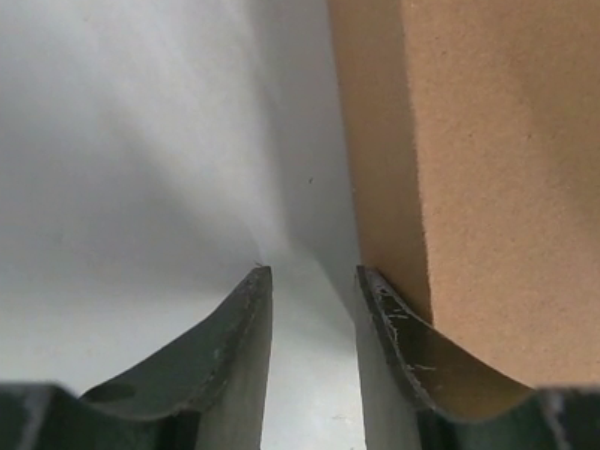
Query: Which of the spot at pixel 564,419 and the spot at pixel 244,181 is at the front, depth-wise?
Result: the spot at pixel 564,419
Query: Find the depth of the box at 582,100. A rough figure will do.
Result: approximately 16 cm
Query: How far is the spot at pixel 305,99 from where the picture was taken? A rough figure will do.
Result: approximately 14 cm
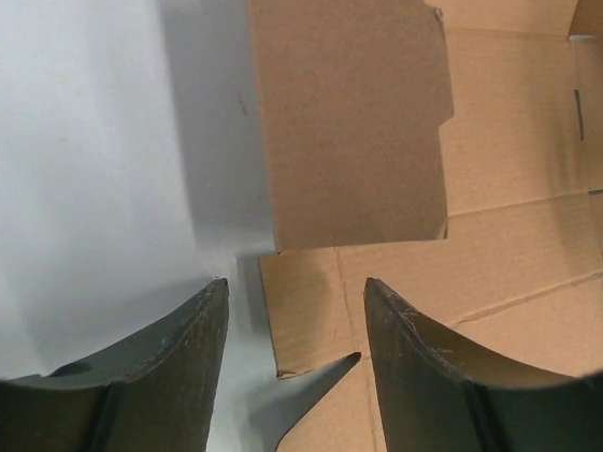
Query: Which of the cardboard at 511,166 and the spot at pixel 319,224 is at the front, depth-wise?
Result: the spot at pixel 319,224
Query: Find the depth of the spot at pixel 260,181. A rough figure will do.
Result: approximately 16 cm
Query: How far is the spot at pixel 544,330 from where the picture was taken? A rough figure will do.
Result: approximately 22 cm
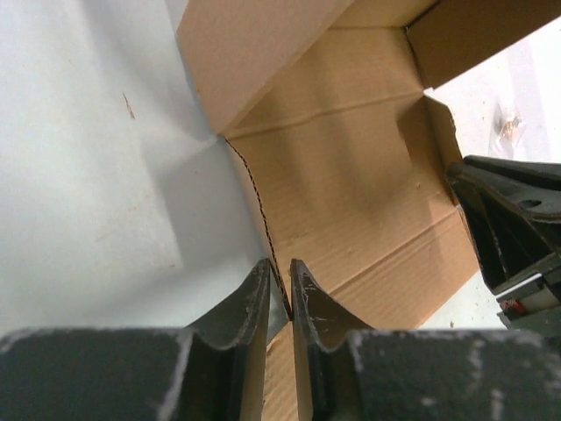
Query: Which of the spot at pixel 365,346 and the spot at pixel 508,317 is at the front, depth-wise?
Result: the spot at pixel 365,346
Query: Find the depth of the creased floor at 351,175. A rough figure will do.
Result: approximately 19 cm
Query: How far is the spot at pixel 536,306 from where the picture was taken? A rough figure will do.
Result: approximately 16 cm
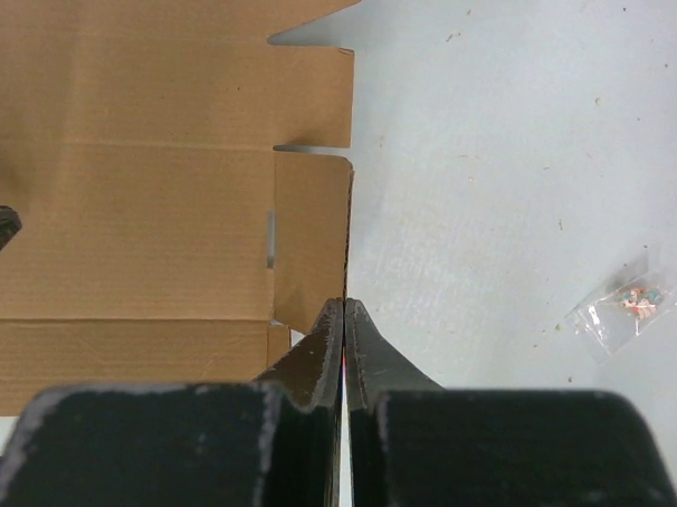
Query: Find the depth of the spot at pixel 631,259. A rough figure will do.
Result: approximately 25 cm
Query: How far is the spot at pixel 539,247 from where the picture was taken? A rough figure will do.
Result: approximately 25 cm
